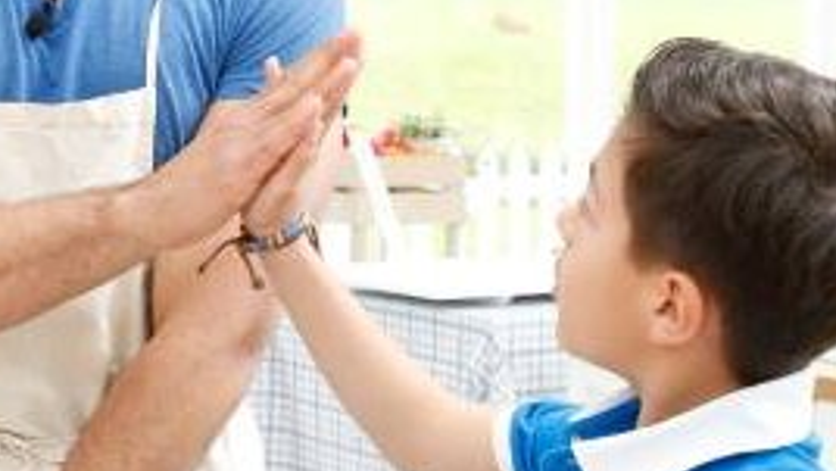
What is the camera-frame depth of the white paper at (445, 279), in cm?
383.6
